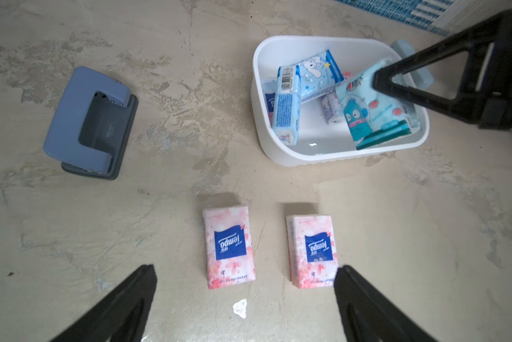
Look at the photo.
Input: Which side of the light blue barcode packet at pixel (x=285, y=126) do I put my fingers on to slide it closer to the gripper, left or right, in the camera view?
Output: right
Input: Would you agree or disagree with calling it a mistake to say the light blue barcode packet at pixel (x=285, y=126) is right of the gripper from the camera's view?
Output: disagree
